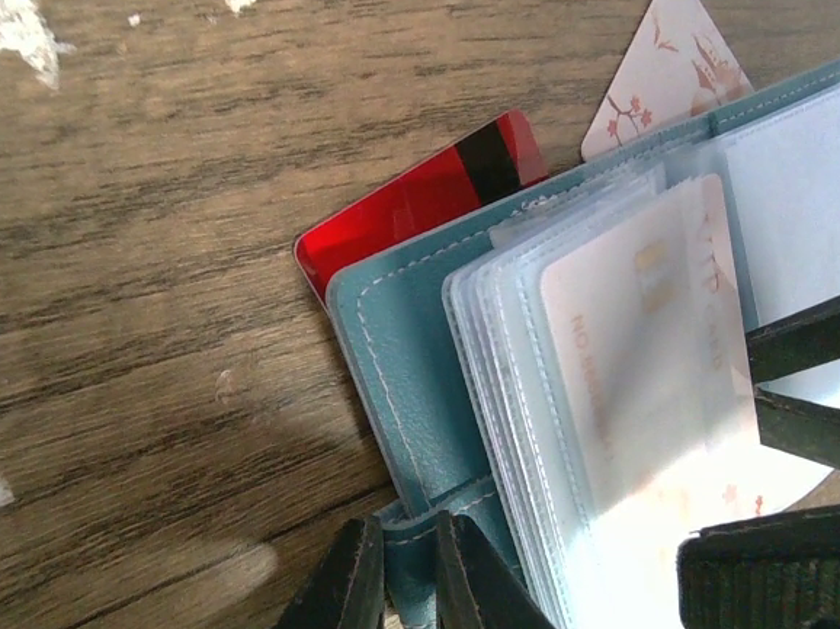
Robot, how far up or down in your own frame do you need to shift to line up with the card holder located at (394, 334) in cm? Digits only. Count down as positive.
-3.6
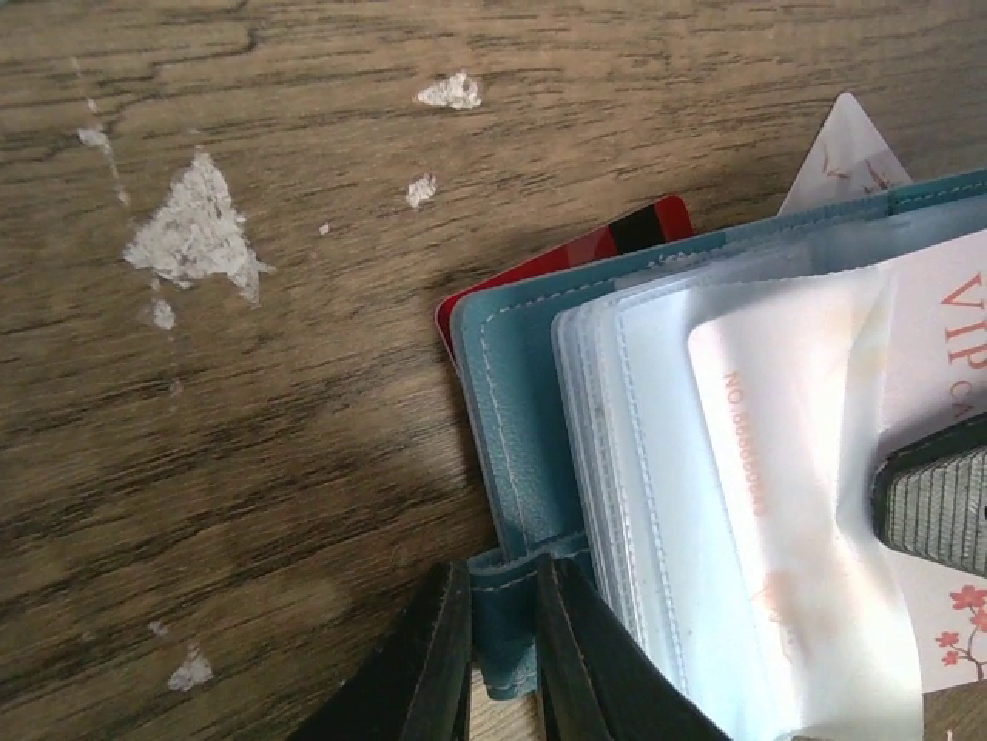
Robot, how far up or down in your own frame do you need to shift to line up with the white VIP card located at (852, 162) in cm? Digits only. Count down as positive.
-5.8
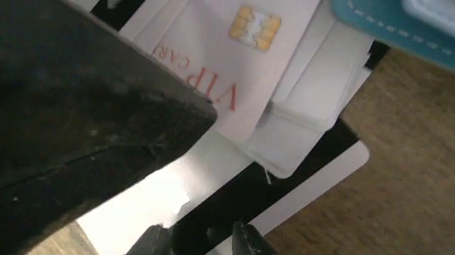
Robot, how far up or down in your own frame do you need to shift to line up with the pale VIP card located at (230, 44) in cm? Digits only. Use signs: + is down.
-5.3
